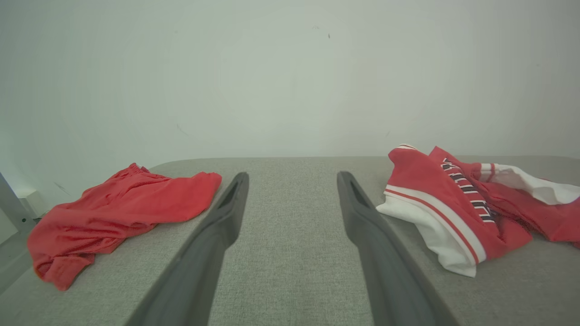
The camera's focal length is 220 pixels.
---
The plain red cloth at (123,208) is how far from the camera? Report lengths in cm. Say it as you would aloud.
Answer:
twenty-eight centimetres
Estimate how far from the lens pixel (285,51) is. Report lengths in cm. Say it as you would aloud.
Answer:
fifty-four centimetres
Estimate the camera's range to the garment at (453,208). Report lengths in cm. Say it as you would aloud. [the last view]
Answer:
twenty-two centimetres
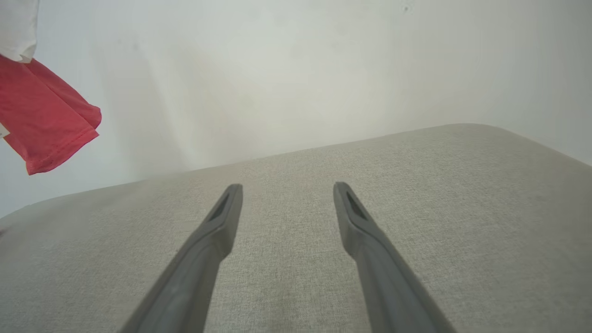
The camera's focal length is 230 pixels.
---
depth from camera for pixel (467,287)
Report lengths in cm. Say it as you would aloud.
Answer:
sixteen centimetres
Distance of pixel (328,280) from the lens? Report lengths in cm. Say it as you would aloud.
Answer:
eighteen centimetres
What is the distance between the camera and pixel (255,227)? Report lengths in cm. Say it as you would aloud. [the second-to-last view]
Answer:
twenty-eight centimetres
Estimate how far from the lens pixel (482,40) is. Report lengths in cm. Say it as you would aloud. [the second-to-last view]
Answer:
fifty-three centimetres
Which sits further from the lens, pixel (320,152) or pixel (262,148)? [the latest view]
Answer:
pixel (262,148)
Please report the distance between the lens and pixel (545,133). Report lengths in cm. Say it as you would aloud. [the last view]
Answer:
fifty-seven centimetres
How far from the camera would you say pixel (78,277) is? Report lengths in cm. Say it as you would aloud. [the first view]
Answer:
twenty-three centimetres
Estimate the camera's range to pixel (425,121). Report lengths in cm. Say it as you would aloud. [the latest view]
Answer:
fifty-six centimetres
